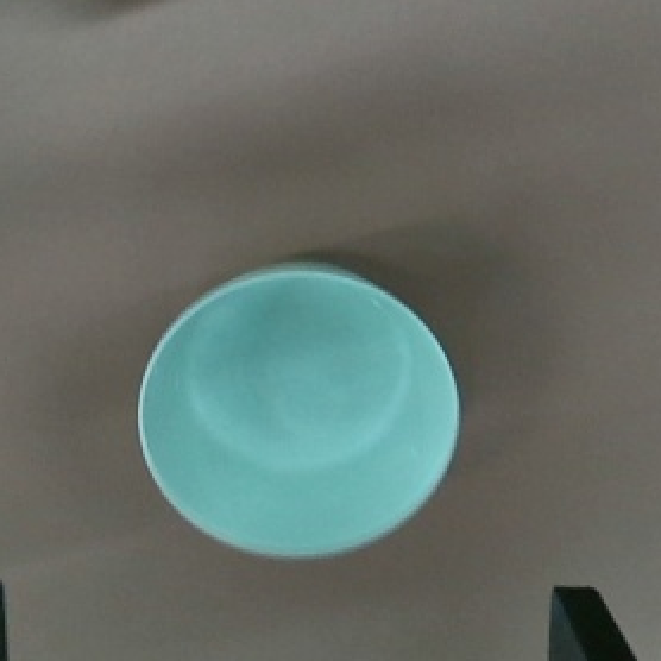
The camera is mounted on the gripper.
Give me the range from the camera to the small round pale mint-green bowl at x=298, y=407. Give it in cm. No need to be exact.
38 cm

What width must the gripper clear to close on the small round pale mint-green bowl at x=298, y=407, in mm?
119 mm

